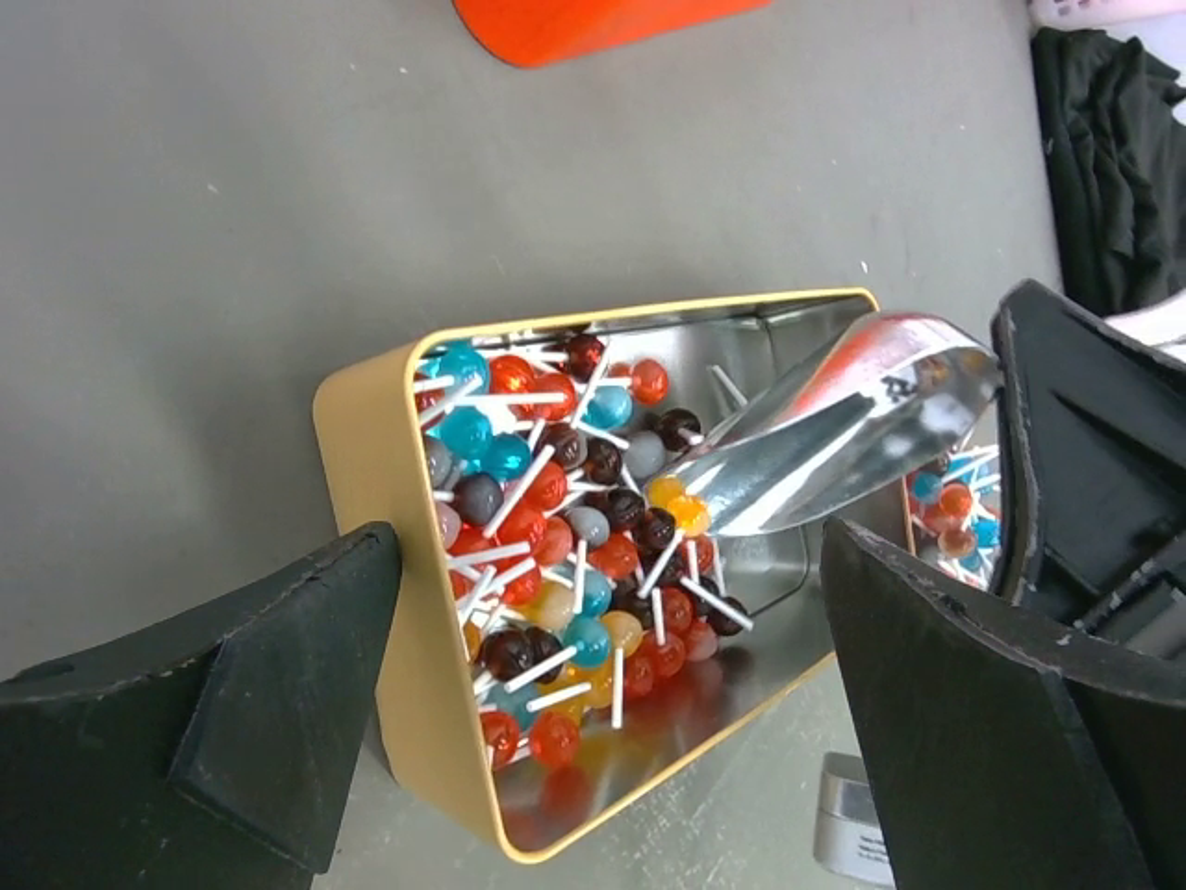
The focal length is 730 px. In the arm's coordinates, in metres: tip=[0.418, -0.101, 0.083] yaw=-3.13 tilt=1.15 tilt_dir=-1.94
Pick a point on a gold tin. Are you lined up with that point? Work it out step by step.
Gold tin: at (529, 811)
Going straight down, the gripper lands at: (505, 541)
Gap right in the image ≈ 0.000 m
Gap up in the image ≈ -0.061 m
Image right, in the arm's axes = (cos(yaw), sin(yaw)) = (cos(-3.13), sin(-3.13)) = (-1.000, -0.012)
Image up, in the arm's axes = (-sin(yaw), cos(yaw)) = (0.012, -1.000)
Move = gap right * image right + gap up * image up = 0.000 * (-1.000, -0.012) + (-0.061) * (0.012, -1.000) = (-0.001, 0.061) m
New position = tip + move = (0.418, -0.101) + (-0.001, 0.061) = (0.417, -0.040) m
Length of the move = sqrt((-0.001)^2 + 0.061^2) = 0.061 m
Lined up (within 0.02 m)? 0.061 >= 0.02, so no
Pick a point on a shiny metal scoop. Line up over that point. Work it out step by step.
Shiny metal scoop: at (883, 399)
Going straight down, the gripper lands at: (505, 541)
Gap right in the image ≈ 0.098 m
Gap up in the image ≈ 0.042 m
Image right, in the arm's axes = (cos(yaw), sin(yaw)) = (cos(-3.13), sin(-3.13)) = (-1.000, -0.012)
Image up, in the arm's axes = (-sin(yaw), cos(yaw)) = (0.012, -1.000)
Move = gap right * image right + gap up * image up = 0.098 * (-1.000, -0.012) + 0.042 * (0.012, -1.000) = (-0.097, -0.043) m
New position = tip + move = (0.418, -0.101) + (-0.097, -0.043) = (0.321, -0.144) m
Length of the move = sqrt((-0.097)^2 + (-0.043)^2) = 0.106 m
Lined up before moving (within 0.02 m)? 0.106 >= 0.02, so no
